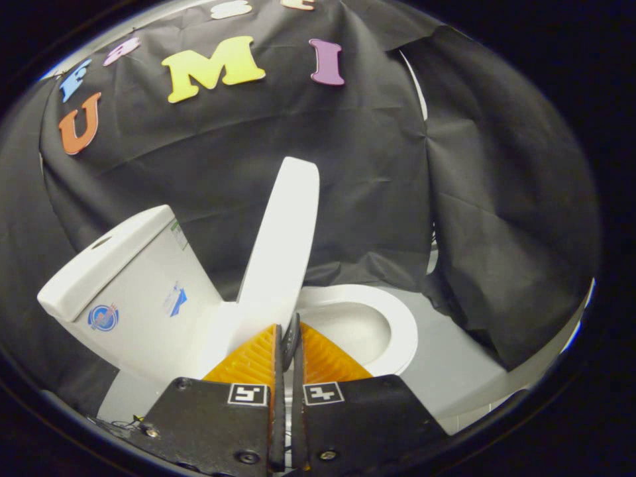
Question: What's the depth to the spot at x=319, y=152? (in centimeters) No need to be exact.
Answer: 85

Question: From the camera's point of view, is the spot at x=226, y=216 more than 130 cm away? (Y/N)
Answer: N

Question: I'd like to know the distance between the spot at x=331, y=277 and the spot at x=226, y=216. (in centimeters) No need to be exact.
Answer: 67

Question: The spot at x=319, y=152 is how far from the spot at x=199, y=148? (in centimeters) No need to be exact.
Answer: 50

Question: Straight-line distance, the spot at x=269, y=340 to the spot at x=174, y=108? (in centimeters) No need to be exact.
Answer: 95

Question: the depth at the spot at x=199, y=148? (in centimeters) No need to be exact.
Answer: 69

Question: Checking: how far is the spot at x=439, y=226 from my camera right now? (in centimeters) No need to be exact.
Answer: 93

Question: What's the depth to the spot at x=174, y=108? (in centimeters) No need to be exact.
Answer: 54

